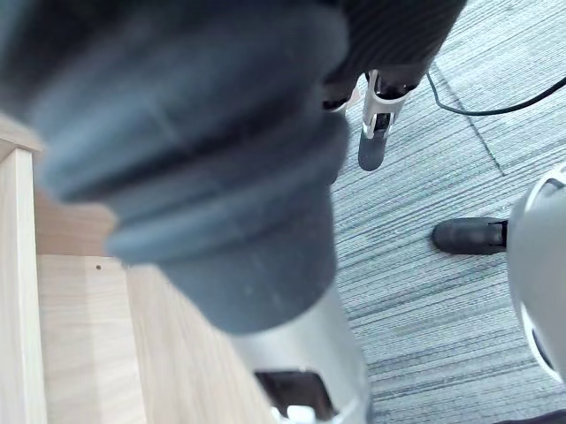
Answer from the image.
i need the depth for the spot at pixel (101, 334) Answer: 634 mm
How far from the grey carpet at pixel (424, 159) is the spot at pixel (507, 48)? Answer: 275 mm
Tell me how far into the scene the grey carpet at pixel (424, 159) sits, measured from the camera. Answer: 556 mm
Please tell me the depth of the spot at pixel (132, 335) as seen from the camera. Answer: 696 mm
